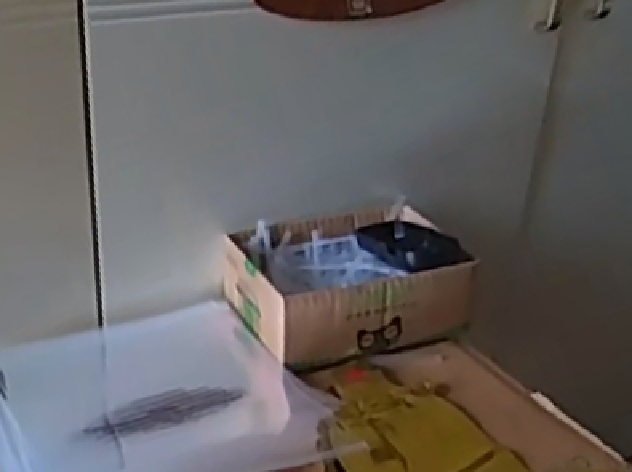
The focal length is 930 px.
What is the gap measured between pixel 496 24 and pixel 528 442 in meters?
0.406

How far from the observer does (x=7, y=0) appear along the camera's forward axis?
2.381 ft

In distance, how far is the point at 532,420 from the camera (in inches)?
28.78

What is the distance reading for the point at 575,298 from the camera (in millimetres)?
1429

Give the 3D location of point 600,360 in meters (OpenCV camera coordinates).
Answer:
(0.448, 0.196, 1.452)

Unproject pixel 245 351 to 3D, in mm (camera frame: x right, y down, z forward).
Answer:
(-61, 100, 803)

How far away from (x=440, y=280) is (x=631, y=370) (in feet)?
2.601

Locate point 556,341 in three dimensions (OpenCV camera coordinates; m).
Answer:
(0.377, 0.166, 1.452)

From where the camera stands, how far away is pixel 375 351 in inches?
30.73

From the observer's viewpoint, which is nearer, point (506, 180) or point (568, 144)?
point (506, 180)

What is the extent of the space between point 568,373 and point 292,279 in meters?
0.795

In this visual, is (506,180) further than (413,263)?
Yes

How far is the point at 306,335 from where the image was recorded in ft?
2.423

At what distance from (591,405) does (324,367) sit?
0.858m

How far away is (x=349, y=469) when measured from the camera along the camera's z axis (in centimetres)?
64.9

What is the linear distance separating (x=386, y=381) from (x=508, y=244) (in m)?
0.341

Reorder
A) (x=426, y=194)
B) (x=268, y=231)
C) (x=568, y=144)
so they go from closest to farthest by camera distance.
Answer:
(x=268, y=231) → (x=426, y=194) → (x=568, y=144)

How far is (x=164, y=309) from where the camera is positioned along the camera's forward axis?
82.5cm

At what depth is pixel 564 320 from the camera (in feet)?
4.715

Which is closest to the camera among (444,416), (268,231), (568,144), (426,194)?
(444,416)

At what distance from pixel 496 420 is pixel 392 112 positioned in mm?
335

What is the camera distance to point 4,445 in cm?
63.2

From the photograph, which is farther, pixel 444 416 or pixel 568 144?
pixel 568 144
